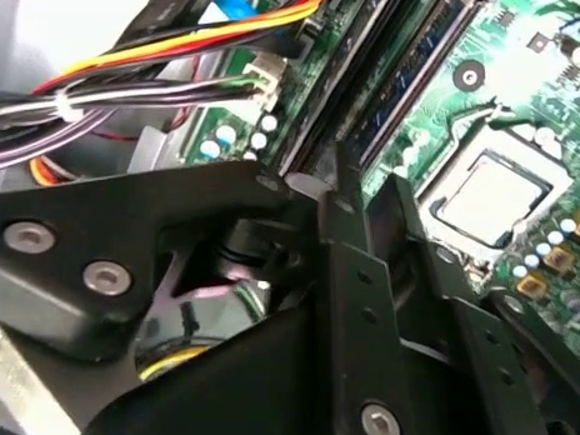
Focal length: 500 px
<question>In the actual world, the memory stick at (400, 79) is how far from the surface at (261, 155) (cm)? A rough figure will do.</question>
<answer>Best guess: 6 cm.</answer>
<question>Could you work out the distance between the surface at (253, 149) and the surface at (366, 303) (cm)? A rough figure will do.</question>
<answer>Looks like 12 cm.</answer>
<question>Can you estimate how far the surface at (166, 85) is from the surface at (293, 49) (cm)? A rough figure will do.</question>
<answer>4 cm</answer>
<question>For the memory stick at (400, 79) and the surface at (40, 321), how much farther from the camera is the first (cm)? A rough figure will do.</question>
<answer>Approximately 11 cm.</answer>
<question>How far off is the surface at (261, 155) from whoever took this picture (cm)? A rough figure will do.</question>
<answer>I'd estimate 20 cm.</answer>
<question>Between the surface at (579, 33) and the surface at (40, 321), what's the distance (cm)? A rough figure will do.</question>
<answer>Just about 18 cm.</answer>
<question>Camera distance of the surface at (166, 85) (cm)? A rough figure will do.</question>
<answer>Maybe 15 cm.</answer>
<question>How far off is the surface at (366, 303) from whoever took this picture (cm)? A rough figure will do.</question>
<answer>Roughly 9 cm.</answer>
